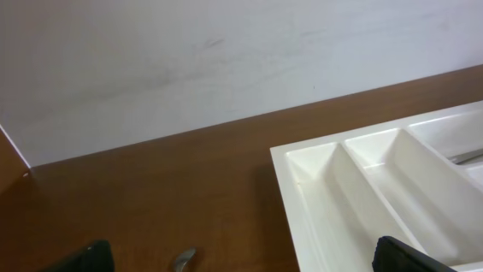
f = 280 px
Left of the end effector or right of it, where's the spoon?
Answer: left
In the direction the gripper is pointing, how far off is the spoon?
Answer: 16.7cm
From the camera's perspective on the wrist, up or down to point at the spoon?
Answer: down
